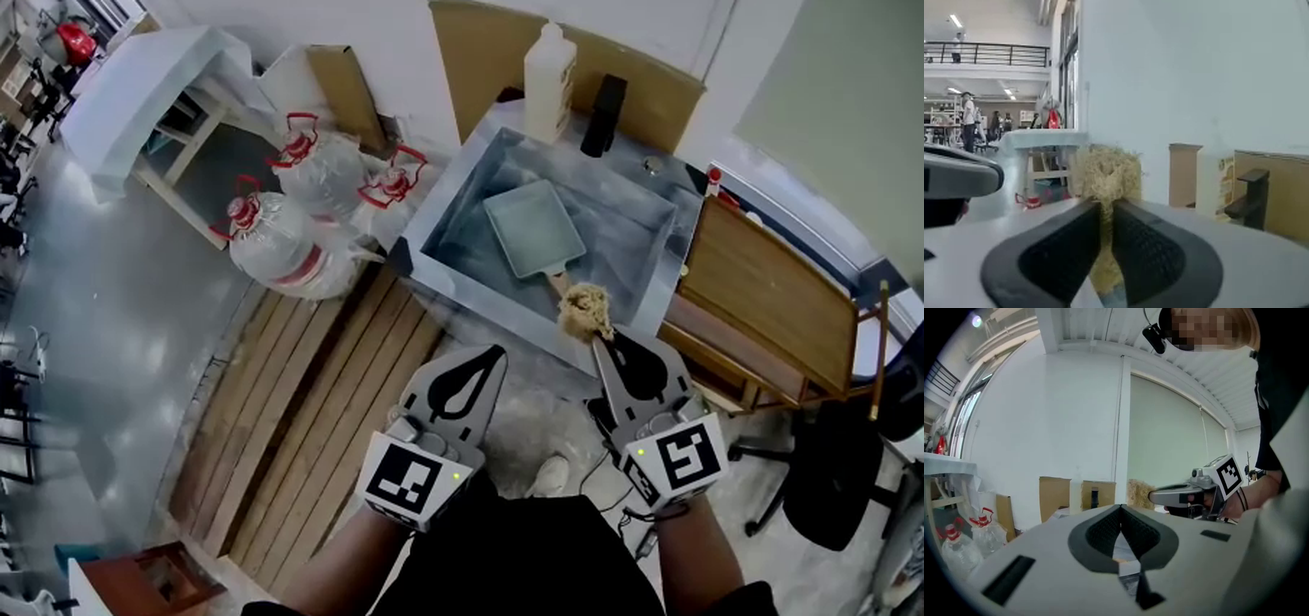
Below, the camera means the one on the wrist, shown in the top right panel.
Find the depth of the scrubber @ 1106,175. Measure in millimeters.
121 mm

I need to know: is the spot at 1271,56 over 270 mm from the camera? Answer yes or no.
yes

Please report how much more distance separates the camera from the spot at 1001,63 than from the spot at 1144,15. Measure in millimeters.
4075 mm

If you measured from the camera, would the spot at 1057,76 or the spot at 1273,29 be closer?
the spot at 1273,29

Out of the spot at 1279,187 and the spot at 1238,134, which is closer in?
the spot at 1279,187

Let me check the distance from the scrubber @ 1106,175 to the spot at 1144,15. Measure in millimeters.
1149 mm

